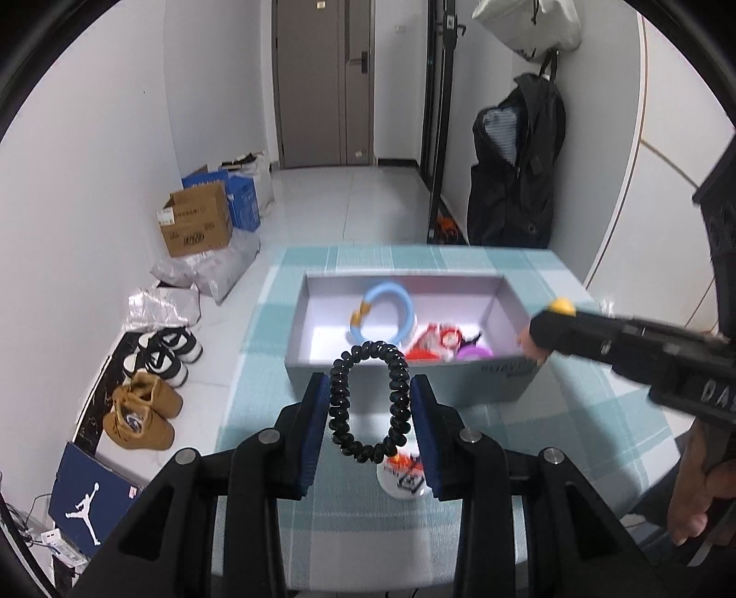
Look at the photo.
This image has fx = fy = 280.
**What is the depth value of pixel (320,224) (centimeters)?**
Approximately 140.1 cm

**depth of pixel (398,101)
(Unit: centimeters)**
Approximately 189.3 cm

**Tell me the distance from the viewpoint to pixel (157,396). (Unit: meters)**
Approximately 0.555 m

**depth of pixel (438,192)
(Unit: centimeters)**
Approximately 105.6 cm

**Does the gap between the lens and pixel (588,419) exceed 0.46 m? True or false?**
False

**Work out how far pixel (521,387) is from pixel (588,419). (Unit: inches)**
Approximately 3.5 in

